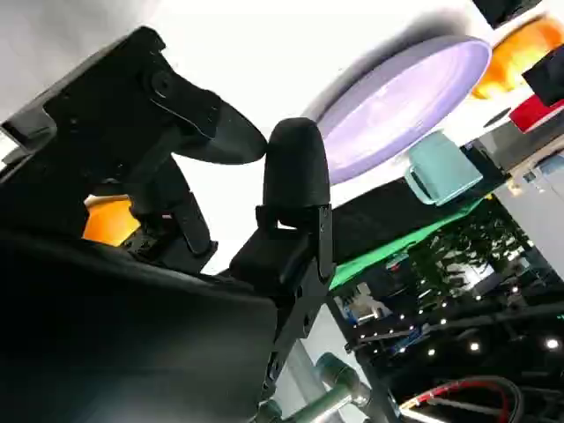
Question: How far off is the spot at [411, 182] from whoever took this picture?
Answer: 52.1 centimeters.

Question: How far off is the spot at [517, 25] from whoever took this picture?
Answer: 33.2 centimeters.

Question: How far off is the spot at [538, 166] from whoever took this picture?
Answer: 210.2 centimeters.

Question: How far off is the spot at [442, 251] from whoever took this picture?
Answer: 417.2 centimeters.

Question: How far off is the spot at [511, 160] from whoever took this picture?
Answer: 197.0 centimeters.

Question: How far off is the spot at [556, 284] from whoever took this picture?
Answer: 416.6 centimeters.

